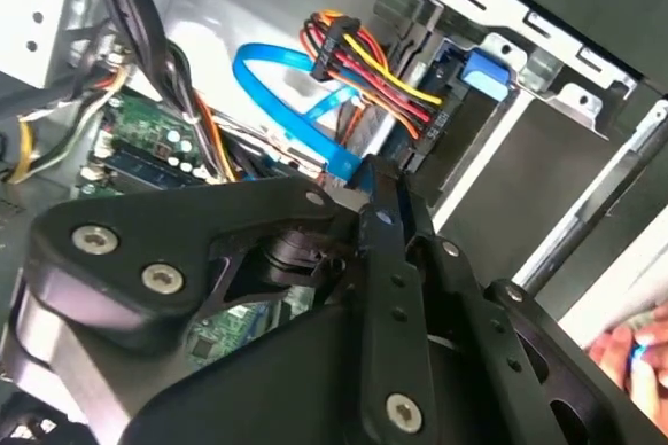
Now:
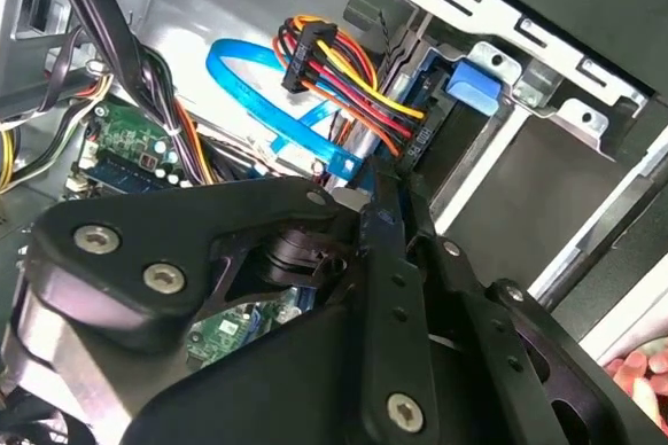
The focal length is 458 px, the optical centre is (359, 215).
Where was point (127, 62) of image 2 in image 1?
[156, 54]
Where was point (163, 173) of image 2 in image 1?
[176, 161]
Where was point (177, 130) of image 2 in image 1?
[197, 118]
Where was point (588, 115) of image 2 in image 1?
[584, 98]
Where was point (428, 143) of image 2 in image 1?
[445, 127]
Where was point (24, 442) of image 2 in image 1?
[44, 423]
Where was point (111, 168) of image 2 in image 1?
[126, 157]
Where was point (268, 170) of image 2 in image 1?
[281, 156]
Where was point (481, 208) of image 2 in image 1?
[480, 191]
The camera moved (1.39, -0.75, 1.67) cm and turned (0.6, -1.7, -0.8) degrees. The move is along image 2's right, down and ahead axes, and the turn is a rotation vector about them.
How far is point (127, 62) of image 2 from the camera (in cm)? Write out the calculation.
In image 1: (156, 54)
Lens distortion: small
Corrected for the turn = (156, 54) rotated by (-0.6, 1.7, 0.8) degrees = (175, 59)
Parallax in x = 175 − 127 = 48 px
Pixels from centre = 175 − 359 = -184 px
Depth = (focal length × move right − pixels from centre × move ahead) ÷ parallax = (458 × 1.39 − (-184) × 1.67) ÷ 48 = (636.62 − (-307.28)) ÷ 48 = 943.9 ÷ 48 = 19.7 cm
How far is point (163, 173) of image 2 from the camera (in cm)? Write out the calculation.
In image 1: (176, 161)
Lens distortion: small
Corrected for the turn = (176, 161) rotated by (-0.6, 1.7, 0.8) degrees = (193, 164)
Parallax in x = 193 − 163 = 30 px
Pixels from centre = 193 − 359 = -166 px
Depth = (focal length × move right − pixels from centre × move ahead) ÷ parallax = (458 × 1.39 − (-166) × 1.67) ÷ 30 = (636.62 − (-277.22)) ÷ 30 = 913.84 ÷ 30 = 30.5 cm
